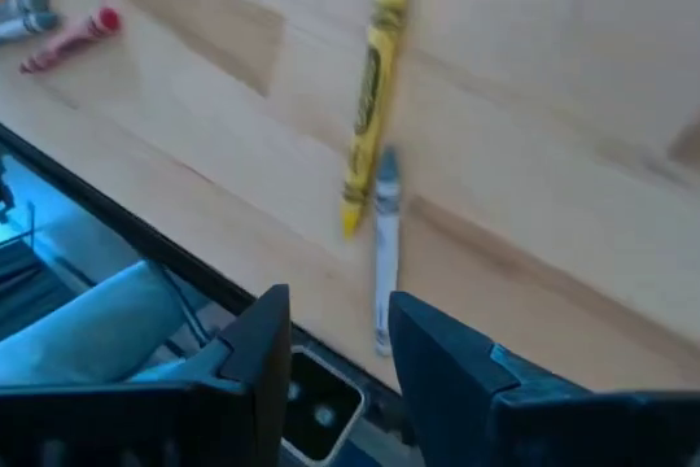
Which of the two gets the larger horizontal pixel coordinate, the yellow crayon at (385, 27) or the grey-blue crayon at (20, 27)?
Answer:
the yellow crayon
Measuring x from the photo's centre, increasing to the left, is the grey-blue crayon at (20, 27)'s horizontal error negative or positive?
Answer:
positive
